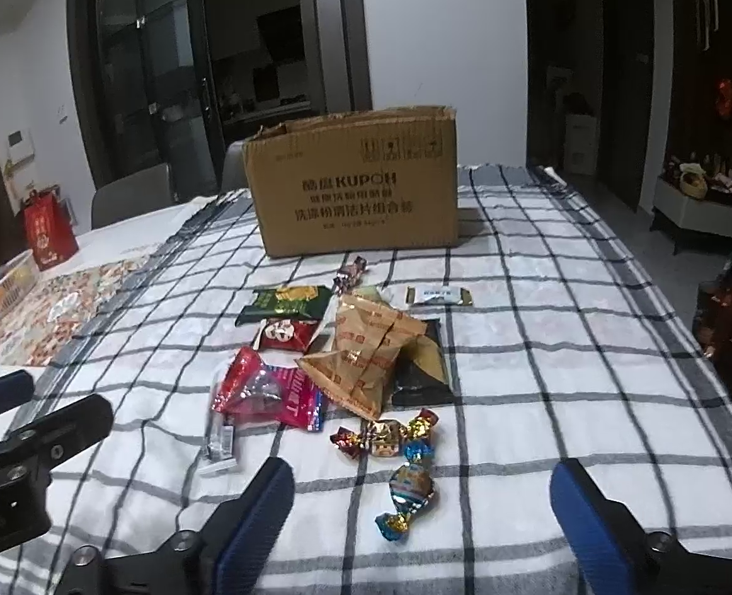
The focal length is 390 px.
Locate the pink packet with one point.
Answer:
(271,392)

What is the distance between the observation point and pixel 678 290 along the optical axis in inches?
57.78

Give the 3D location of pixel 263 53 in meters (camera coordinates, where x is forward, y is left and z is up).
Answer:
(3.278, 1.107, 2.473)

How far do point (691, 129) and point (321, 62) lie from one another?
218.2 cm

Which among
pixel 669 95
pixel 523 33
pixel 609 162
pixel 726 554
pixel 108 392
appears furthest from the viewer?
pixel 609 162

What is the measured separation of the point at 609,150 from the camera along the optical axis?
2680 mm

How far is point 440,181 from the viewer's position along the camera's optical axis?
39.0 centimetres

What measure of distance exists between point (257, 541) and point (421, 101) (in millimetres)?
1537

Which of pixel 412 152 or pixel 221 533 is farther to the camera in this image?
pixel 412 152

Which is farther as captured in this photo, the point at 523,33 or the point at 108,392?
the point at 523,33

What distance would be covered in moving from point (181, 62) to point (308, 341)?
184.3 centimetres

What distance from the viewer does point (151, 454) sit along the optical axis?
0.797 ft

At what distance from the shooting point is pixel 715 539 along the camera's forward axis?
0.379 feet

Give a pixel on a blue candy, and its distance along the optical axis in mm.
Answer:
[411, 495], 179 mm

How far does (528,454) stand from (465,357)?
0.096m

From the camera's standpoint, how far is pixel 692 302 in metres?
1.367

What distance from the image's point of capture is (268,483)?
3.59 inches

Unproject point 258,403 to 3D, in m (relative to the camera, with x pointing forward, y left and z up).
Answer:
(0.253, 0.075, -0.070)

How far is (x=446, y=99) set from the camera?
1336mm
